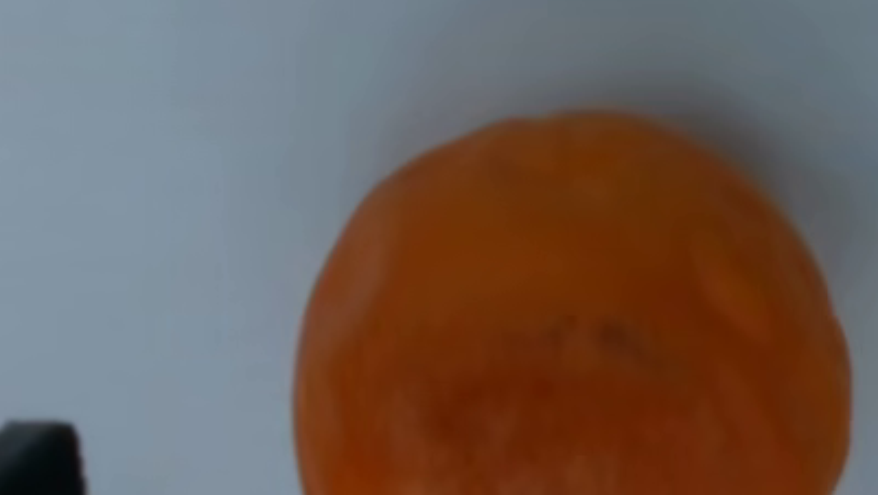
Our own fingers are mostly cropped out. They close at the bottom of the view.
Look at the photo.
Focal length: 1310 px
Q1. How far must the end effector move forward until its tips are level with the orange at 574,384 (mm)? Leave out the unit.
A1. 35

